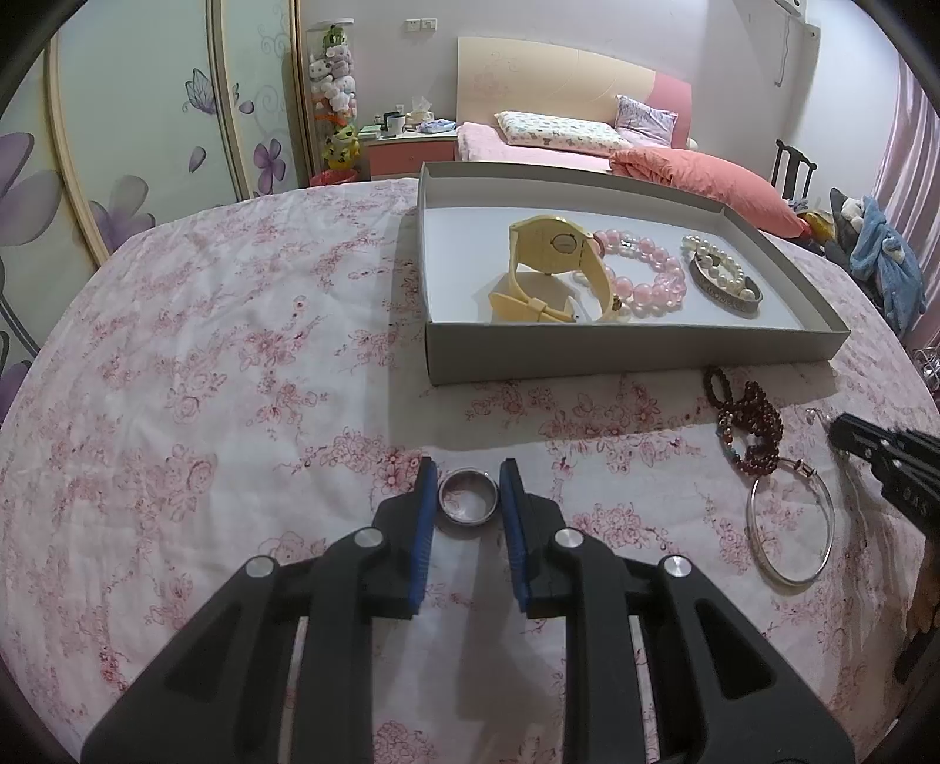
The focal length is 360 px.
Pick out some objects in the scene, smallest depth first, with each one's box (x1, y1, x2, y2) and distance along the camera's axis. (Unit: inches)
dark red bead bracelet: [704, 367, 783, 477]; 5.7 in
yellow wristwatch: [489, 215, 613, 323]; 7.4 in
pink bead bracelet: [594, 229, 687, 311]; 7.9 in
coral pink pillow: [610, 147, 804, 238]; 34.0 in
white patterned pillow: [495, 111, 627, 156]; 54.2 in
white patterned pillow: [615, 95, 678, 148]; 59.7 in
pink nightstand: [363, 130, 456, 180]; 60.4 in

